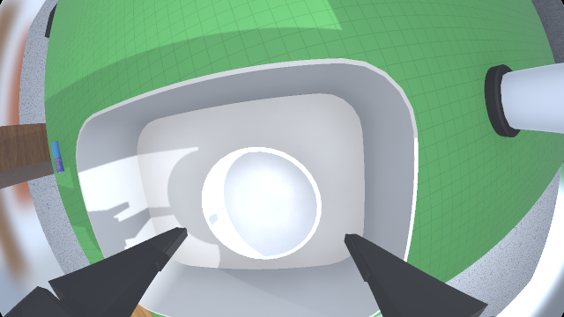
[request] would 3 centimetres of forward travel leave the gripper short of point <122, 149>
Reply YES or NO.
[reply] YES
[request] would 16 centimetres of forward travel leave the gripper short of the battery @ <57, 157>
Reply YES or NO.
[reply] NO
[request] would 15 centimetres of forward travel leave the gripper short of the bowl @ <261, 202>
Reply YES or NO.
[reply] NO
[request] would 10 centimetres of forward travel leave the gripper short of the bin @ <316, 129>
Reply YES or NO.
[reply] NO
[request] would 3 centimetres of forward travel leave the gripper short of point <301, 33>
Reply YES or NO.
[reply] YES
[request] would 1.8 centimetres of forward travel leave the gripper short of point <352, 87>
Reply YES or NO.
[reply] YES
